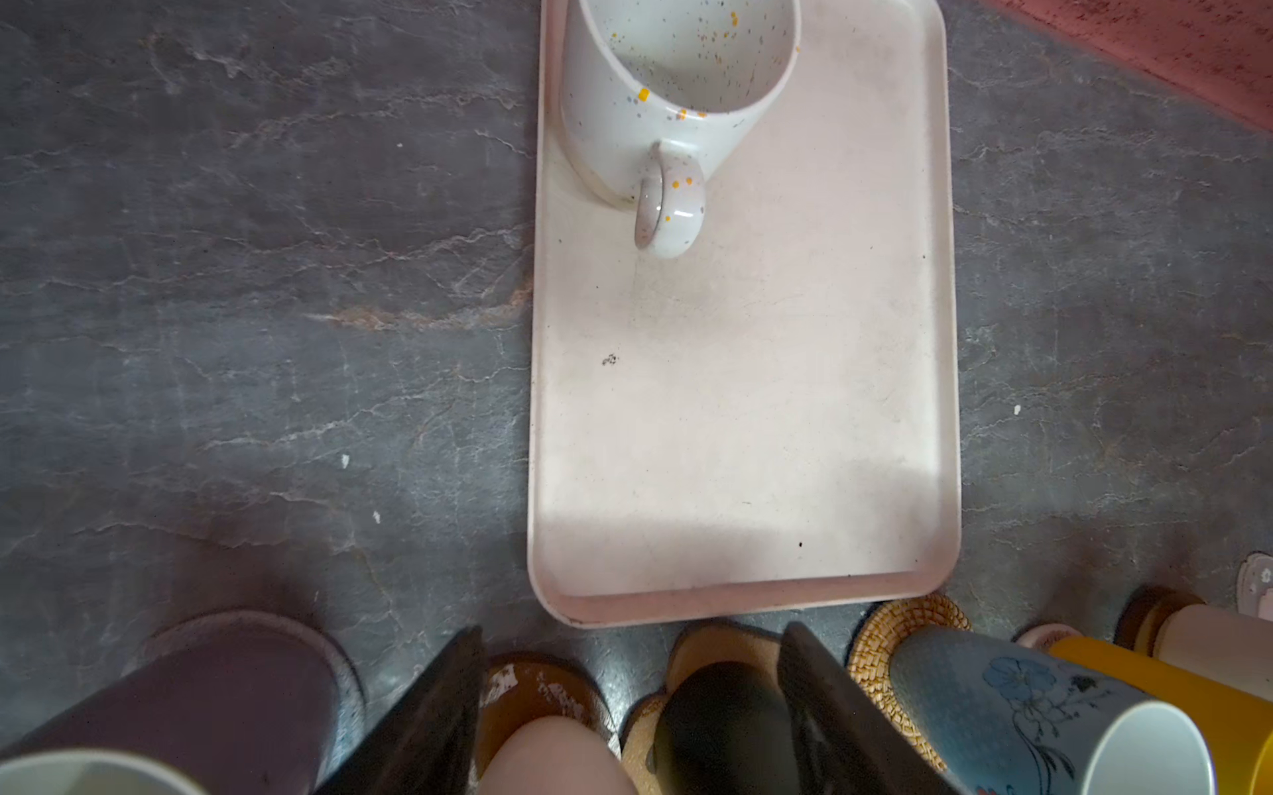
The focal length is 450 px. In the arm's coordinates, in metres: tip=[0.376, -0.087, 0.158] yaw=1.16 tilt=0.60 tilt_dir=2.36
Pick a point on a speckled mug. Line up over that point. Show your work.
Speckled mug: pixel (634, 97)
Going straight down, the gripper lands at: (560, 525)
Error right in the image ≈ 0.016 m
Error up in the image ≈ 0.155 m
Image right, in the arm's axes = (cos(yaw), sin(yaw)) = (cos(1.16), sin(1.16)) = (0.399, 0.917)
Image up, in the arm's axes = (-sin(yaw), cos(yaw)) = (-0.917, 0.399)
Move = error right * image right + error up * image up = 0.016 * (0.399, 0.917) + 0.155 * (-0.917, 0.399) = (-0.136, 0.077) m
Target = tip + move = (0.376, -0.087) + (-0.136, 0.077) = (0.240, -0.010) m
Distance to move = sqrt((-0.136)^2 + 0.077^2) = 0.156 m
Already lined up (within 0.02 m)? 0.156 >= 0.02, so no
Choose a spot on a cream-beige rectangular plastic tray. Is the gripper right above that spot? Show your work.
Cream-beige rectangular plastic tray: pixel (744, 412)
Going straight down, the gripper lands at: (560, 525)
Error right in the image ≈ 0.108 m
Error up in the image ≈ 0.056 m
Image right, in the arm's axes = (cos(yaw), sin(yaw)) = (cos(1.16), sin(1.16)) = (0.399, 0.917)
Image up, in the arm's axes = (-sin(yaw), cos(yaw)) = (-0.917, 0.399)
Move = error right * image right + error up * image up = 0.108 * (0.399, 0.917) + 0.056 * (-0.917, 0.399) = (-0.008, 0.121) m
Target = tip + move = (0.376, -0.087) + (-0.008, 0.121) = (0.368, 0.034) m
Distance to move = sqrt((-0.008)^2 + 0.121^2) = 0.121 m
Lined up (within 0.02 m)? 0.121 >= 0.02, so no
